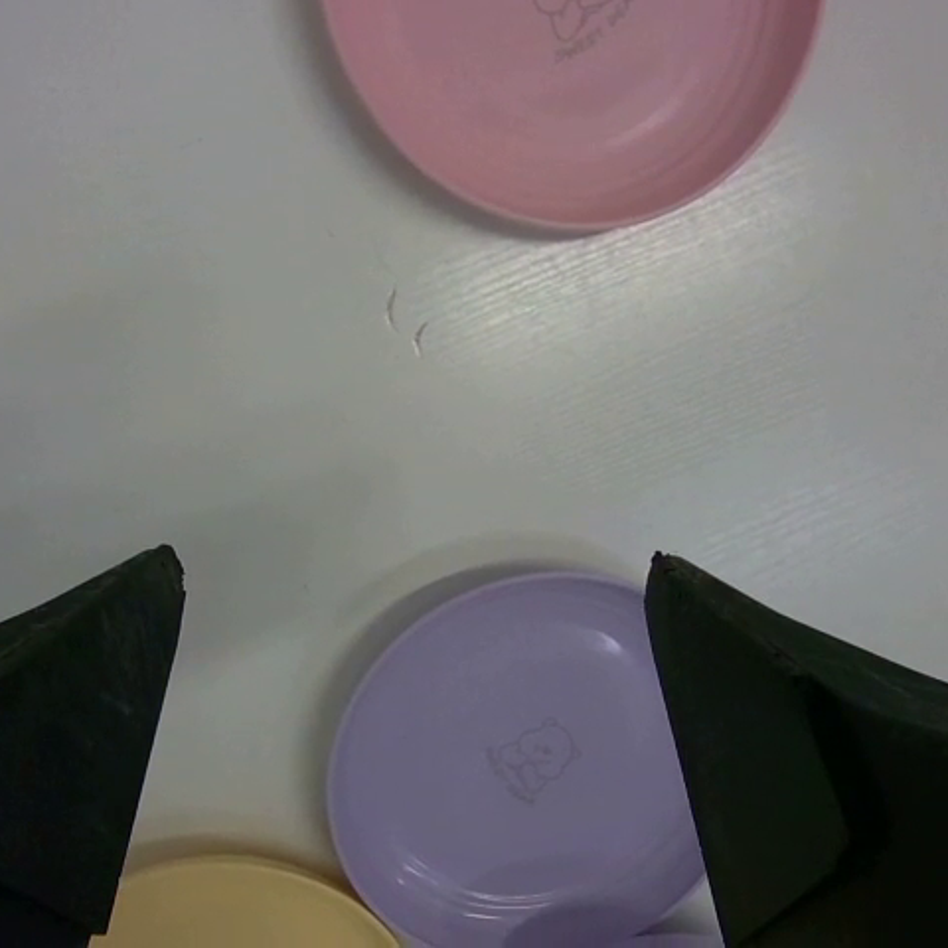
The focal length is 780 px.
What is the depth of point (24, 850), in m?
0.092
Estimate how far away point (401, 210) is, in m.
0.316
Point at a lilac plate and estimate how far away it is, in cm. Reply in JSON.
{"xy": [510, 810], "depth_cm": 37.2}
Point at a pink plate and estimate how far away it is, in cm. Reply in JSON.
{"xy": [561, 113], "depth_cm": 31.5}
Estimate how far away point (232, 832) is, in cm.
35.7
